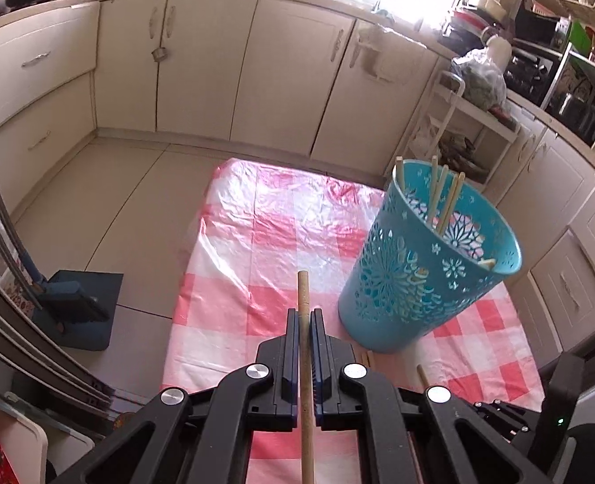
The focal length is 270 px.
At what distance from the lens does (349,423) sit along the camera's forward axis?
6.3cm

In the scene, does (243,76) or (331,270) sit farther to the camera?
(243,76)

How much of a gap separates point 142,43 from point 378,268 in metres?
1.23

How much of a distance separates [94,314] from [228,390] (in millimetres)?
543

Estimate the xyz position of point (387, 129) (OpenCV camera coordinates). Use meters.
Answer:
(0.390, -0.493, 1.080)

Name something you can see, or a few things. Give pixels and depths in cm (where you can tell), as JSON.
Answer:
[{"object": "turquoise cut-out basket", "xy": [430, 271], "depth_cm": 16.4}, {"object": "worktop", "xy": [230, 287], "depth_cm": 26.5}, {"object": "wooden chopstick", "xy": [304, 386]}]

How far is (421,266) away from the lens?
0.17 meters

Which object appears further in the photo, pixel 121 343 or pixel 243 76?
pixel 243 76

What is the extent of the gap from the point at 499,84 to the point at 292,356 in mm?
1084

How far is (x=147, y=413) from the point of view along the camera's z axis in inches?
2.03

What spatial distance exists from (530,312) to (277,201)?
3.058 ft

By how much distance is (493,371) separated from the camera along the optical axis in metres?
0.26

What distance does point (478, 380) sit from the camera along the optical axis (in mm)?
252

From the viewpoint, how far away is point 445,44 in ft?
3.41

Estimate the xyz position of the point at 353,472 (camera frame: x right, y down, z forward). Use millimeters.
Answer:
(47, 193, 166)

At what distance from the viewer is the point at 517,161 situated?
2.614 feet

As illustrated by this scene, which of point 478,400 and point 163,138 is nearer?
point 478,400

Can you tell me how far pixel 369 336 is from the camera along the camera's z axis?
0.24 m
